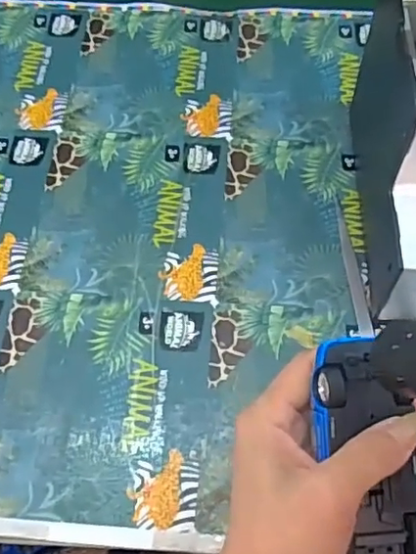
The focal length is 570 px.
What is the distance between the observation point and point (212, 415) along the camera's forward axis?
365mm

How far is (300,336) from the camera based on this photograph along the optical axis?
1.257 feet

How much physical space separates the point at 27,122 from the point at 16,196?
2.84 inches

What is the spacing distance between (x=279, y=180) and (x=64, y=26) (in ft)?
0.85

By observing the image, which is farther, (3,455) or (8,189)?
(8,189)

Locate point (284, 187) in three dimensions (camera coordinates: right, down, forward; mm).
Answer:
(59, -69, 439)

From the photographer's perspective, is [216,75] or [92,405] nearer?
[92,405]

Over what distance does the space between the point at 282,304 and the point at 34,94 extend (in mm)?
284

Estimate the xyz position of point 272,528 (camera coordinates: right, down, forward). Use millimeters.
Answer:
(29, 113, 260)

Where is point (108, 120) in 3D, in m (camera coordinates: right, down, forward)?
(-0.083, -0.130, 0.476)

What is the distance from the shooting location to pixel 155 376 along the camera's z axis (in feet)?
1.24

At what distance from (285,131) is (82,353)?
9.36 inches

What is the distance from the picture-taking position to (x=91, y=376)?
0.38 m

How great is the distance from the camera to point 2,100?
491 millimetres

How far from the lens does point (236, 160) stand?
1.482 ft

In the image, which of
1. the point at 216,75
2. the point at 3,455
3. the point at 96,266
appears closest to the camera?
the point at 3,455

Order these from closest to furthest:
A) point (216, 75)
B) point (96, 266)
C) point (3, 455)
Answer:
point (3, 455) < point (96, 266) < point (216, 75)

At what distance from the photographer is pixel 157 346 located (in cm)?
38.7

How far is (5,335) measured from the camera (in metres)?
0.40

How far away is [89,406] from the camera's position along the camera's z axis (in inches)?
14.69

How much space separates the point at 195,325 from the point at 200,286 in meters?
0.03
